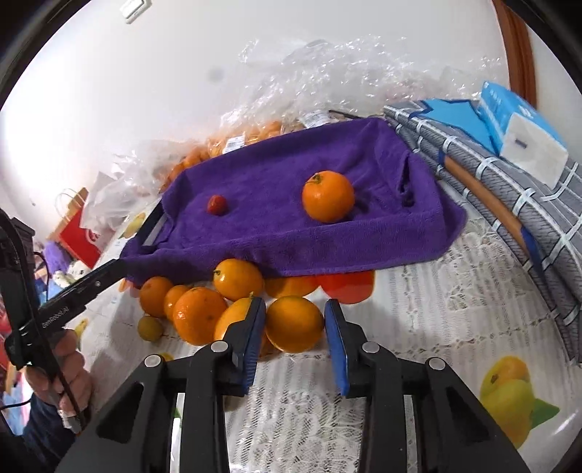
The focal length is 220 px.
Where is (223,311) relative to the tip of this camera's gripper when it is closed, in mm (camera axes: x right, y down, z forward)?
(-48, 5, 9)

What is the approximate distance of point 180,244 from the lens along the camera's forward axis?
23.6 centimetres

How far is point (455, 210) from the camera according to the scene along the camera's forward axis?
0.489ft

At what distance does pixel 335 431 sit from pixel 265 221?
18.4 cm

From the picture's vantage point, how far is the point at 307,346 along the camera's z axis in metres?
0.107

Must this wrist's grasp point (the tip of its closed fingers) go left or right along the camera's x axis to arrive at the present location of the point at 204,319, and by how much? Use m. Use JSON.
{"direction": "left", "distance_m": 0.059}

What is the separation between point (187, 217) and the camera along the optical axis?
0.918 feet

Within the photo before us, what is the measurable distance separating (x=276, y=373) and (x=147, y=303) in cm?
13.3

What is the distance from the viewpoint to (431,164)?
0.188 m

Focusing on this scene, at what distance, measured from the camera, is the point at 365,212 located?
0.579 feet

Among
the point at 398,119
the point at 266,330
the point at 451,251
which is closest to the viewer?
the point at 266,330

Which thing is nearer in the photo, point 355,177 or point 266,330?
point 266,330

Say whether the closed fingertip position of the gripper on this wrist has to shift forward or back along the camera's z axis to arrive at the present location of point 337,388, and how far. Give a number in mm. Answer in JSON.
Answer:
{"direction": "back", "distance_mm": 24}

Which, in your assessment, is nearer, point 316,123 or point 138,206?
point 316,123

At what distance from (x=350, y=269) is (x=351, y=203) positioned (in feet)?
0.176

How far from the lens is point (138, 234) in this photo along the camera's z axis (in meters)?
0.250

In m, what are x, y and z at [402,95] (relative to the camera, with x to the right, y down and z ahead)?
(0.177, -0.252, 0.274)

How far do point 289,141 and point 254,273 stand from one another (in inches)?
8.53

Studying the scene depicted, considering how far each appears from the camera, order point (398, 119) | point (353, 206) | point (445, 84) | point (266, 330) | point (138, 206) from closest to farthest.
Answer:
point (266, 330) → point (353, 206) → point (398, 119) → point (445, 84) → point (138, 206)

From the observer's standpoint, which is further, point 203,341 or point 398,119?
point 398,119

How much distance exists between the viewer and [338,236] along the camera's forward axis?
5.35 inches

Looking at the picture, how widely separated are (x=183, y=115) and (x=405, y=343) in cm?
60.2

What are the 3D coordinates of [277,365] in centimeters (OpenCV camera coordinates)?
(-1.1, 7.3, 12.5)

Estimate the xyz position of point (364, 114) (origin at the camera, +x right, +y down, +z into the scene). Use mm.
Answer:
(104, -202, 284)

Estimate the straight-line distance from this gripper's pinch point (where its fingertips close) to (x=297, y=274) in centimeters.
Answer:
3.7

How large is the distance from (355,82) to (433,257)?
350mm

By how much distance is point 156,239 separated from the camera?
265 millimetres
